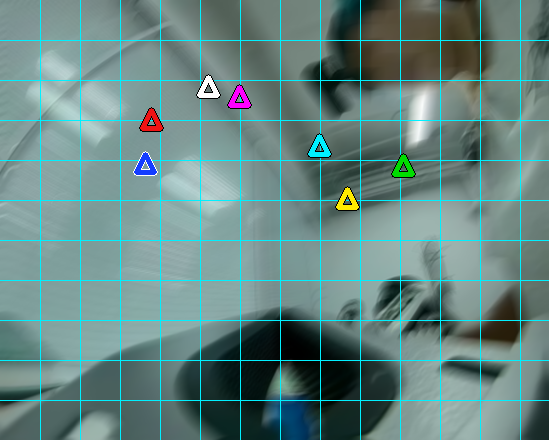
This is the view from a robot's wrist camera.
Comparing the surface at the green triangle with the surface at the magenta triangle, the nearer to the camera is the surface at the magenta triangle.
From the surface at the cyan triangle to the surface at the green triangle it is 1.57 metres.
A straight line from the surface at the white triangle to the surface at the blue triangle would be 0.81 metres long.
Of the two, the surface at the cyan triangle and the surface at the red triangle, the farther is the surface at the cyan triangle.
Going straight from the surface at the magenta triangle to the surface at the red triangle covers 0.95 metres.
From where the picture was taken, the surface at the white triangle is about 0.99 metres away.
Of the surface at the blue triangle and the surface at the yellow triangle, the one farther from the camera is the surface at the yellow triangle.
